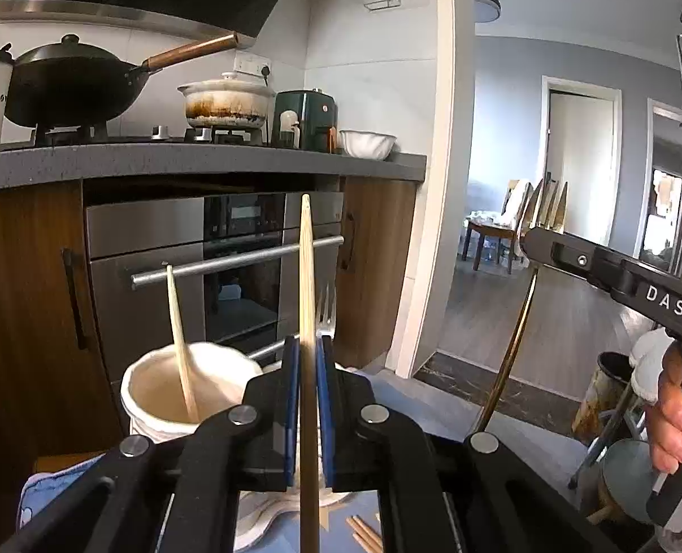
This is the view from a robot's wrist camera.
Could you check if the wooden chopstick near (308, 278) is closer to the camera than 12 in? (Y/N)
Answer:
Y.
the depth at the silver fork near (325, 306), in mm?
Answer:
Approx. 890 mm.
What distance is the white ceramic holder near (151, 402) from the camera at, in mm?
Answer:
Approx. 177 mm.
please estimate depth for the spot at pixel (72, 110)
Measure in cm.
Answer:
Approx. 43.9 cm.
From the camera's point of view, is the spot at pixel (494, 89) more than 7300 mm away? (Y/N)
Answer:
N.
